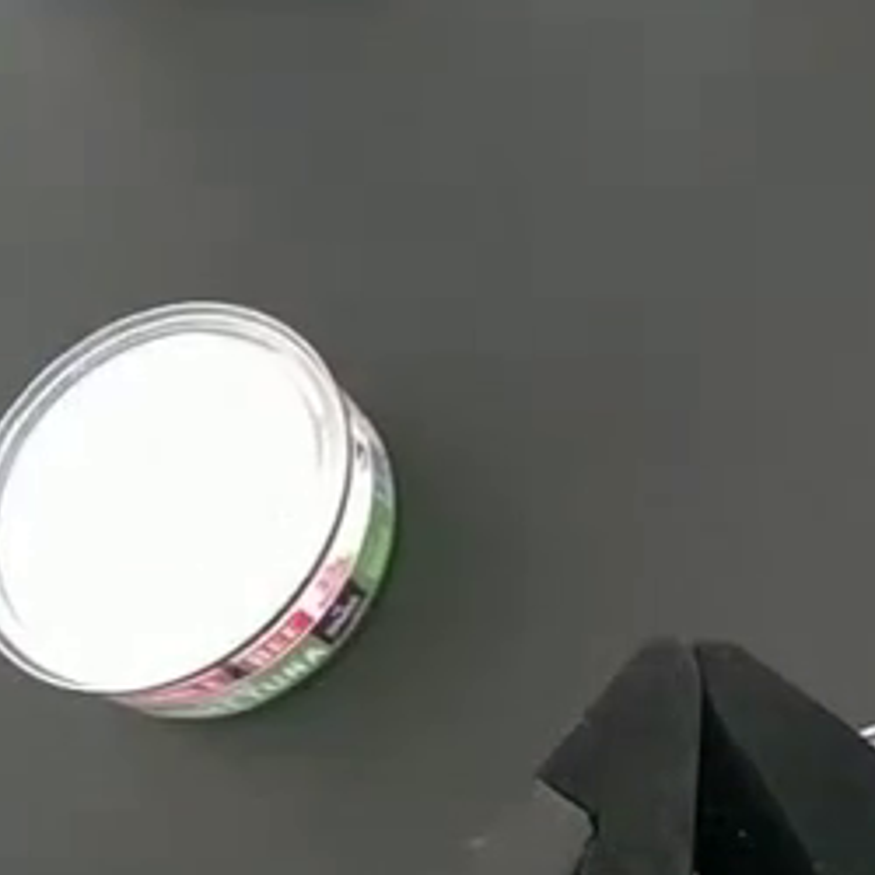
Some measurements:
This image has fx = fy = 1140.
Teleop here, how wide is the silvery pull-tab tin seen at (180, 495) so I can set the jaws, in cm?

Approximately 8.1 cm.

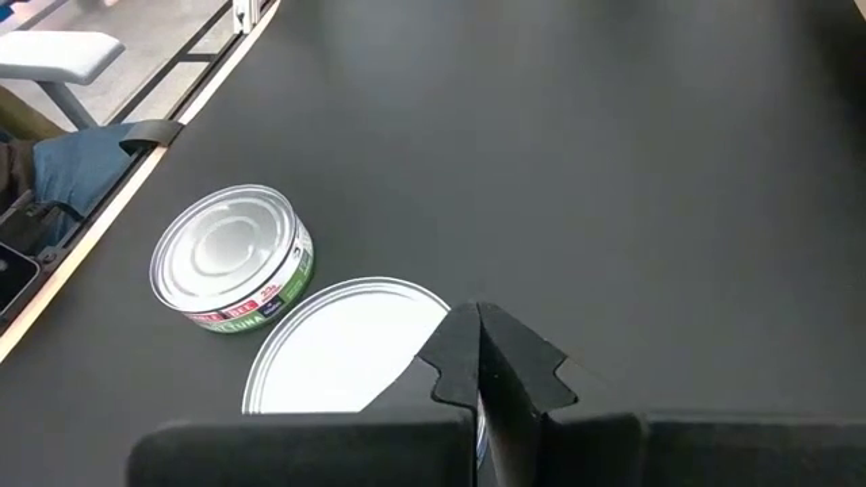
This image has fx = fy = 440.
Teleop here, how wide is the silver-topped tin seen at (233, 254) so I can set the jaws, in cm?

Approximately 8.2 cm.

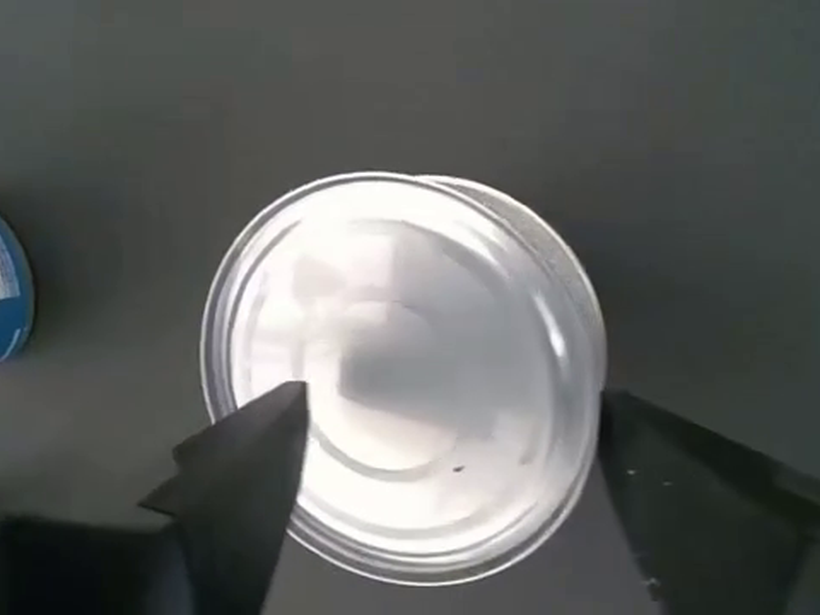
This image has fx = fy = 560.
Teleop here, how wide is the pale-topped round metal tin so I can set the jaws, in cm?

Approximately 8.3 cm.

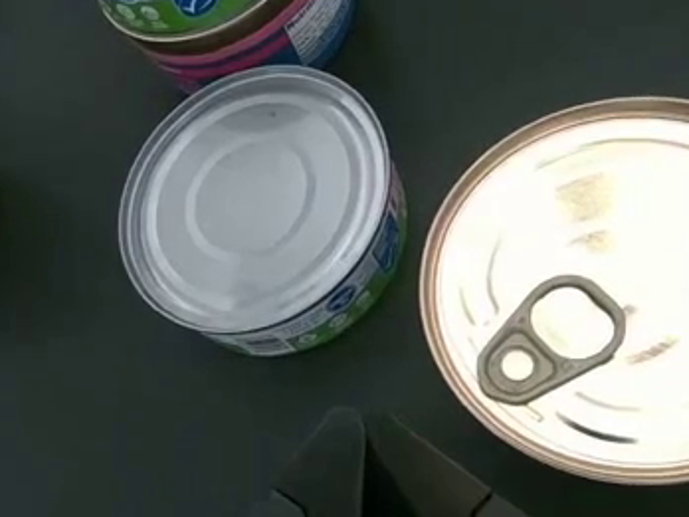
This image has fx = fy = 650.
Teleop here, how wide is the salmon tin seen at (264, 206) so I can set the jaws, in cm?

Approximately 8.3 cm.

